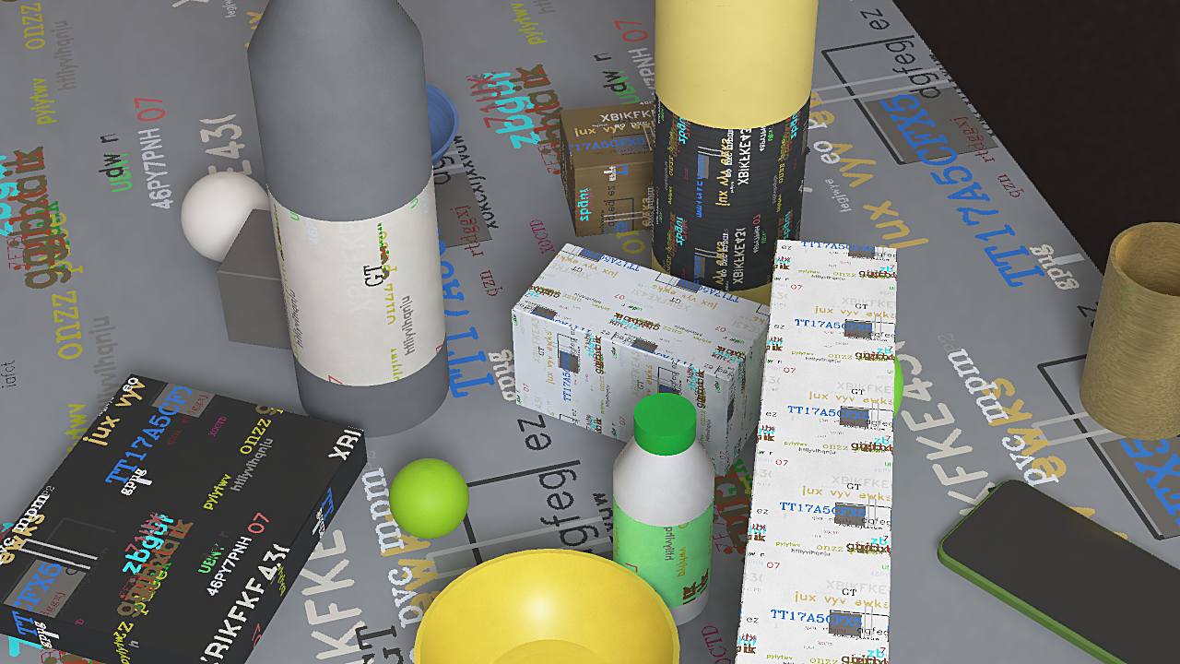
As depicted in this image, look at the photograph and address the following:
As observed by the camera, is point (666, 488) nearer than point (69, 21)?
Yes

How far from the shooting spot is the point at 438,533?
0.996 m

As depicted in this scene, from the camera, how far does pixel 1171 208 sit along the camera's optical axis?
5.021 feet

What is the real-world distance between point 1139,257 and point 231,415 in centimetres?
51.4

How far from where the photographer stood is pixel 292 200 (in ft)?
3.188

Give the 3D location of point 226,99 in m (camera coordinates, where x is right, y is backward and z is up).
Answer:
(-0.256, -1.329, 0.164)

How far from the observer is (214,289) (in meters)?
1.173

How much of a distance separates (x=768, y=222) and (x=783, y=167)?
1.44 inches

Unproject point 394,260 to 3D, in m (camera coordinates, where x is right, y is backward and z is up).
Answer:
(-0.103, -0.997, 0.038)

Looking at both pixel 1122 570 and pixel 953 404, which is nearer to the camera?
pixel 1122 570

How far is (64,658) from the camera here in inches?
37.64

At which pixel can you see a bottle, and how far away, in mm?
(666, 504), 908 mm

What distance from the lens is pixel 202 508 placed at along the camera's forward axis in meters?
0.997

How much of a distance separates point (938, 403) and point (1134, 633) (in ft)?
0.629

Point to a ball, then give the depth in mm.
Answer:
(429, 498), 986 mm

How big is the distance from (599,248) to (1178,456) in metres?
0.374

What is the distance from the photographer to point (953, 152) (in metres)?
1.273

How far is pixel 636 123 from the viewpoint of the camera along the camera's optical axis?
120.9 centimetres
